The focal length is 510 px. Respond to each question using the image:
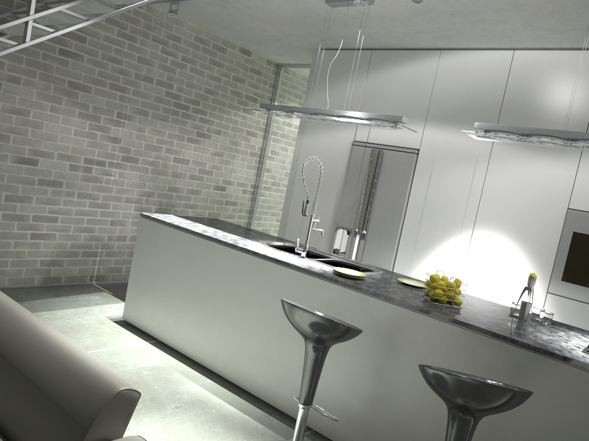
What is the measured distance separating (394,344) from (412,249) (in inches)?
83.6

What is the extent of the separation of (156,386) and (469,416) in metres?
2.11

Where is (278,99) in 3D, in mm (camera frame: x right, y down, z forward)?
(-222, -1638, 6899)

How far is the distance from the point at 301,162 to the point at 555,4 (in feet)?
9.86

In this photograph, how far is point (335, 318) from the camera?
112 inches

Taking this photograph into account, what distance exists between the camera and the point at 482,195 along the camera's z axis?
4508 mm

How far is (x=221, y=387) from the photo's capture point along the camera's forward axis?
3.57 metres

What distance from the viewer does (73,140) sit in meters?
4.97

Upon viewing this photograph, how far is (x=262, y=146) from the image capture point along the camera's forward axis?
702cm

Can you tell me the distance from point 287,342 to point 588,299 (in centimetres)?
241

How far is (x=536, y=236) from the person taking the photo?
4214mm

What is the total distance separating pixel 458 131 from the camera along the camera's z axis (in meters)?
4.67

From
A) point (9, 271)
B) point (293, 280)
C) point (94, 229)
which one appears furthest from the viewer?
point (94, 229)

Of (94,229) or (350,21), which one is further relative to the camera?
(94,229)

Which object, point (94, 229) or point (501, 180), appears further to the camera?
point (94, 229)

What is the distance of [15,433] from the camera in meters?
1.90

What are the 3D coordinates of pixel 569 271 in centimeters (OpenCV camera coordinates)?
(218, 40, 405)

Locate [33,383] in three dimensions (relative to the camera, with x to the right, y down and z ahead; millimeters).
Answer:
(-995, 621, 1941)

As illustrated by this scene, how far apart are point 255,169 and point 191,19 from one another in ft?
7.07

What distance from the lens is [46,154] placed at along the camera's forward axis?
480 cm

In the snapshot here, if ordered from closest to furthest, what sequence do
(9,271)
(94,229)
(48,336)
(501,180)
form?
(48,336)
(501,180)
(9,271)
(94,229)

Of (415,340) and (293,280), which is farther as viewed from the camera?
(293,280)

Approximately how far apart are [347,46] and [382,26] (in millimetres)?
934
